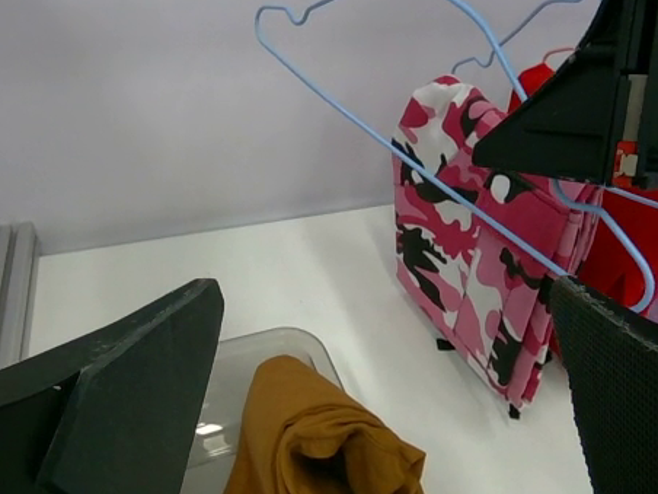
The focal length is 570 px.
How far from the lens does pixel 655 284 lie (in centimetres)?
50.9

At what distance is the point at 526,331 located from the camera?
51.5cm

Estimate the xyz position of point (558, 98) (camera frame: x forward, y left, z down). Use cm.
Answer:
(27.2, -11.5, -7.4)

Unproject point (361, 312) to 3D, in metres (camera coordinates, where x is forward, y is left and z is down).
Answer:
(0.721, -0.042, 0.082)

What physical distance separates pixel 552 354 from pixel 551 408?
6.4cm

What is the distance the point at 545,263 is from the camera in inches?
18.54

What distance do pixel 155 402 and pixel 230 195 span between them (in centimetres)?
72.8

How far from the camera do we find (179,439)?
0.126 metres

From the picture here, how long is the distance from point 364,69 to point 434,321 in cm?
34.6

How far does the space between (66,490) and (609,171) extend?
9.33 inches

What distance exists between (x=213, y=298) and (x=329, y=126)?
0.676 m

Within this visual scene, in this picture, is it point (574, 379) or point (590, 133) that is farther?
point (590, 133)

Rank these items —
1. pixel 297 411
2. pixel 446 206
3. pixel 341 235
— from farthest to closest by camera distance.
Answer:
pixel 341 235
pixel 446 206
pixel 297 411

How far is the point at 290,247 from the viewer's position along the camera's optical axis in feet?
2.662

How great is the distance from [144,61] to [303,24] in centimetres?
19.3

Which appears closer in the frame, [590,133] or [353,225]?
[590,133]

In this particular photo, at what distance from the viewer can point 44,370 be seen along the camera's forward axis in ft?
0.299

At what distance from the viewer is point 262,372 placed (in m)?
0.534

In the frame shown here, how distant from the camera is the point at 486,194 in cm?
52.6

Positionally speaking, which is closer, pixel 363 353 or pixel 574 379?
pixel 574 379

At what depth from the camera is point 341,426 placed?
1.118 feet

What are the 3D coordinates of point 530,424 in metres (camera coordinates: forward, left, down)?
(0.606, -0.218, 0.192)

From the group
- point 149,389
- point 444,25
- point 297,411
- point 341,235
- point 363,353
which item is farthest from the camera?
point 341,235
